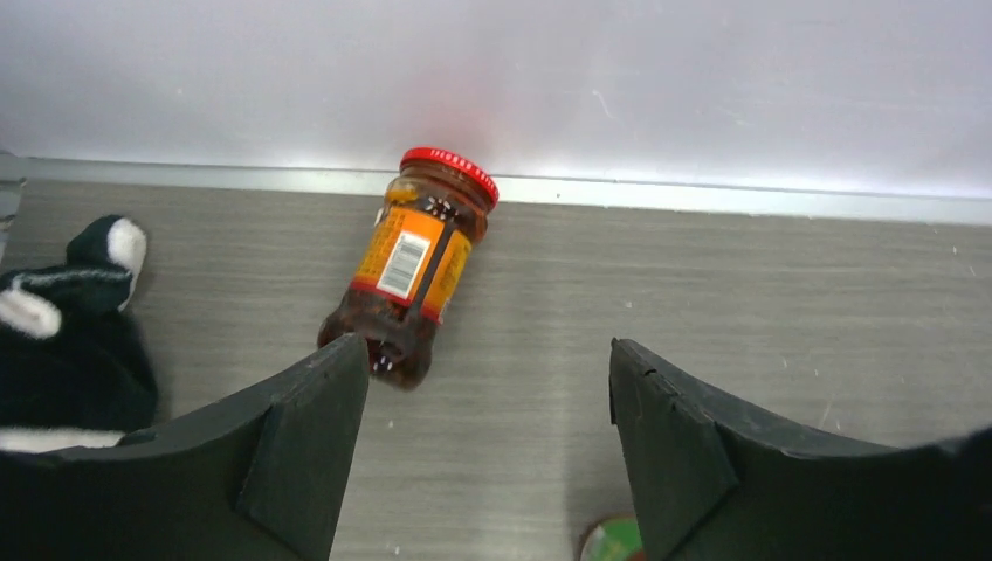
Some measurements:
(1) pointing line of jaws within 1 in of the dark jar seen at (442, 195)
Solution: no
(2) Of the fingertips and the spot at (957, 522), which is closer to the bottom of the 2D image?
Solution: the spot at (957, 522)
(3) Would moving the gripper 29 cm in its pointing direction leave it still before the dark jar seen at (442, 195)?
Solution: no
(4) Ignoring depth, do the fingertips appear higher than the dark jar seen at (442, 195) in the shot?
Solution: no
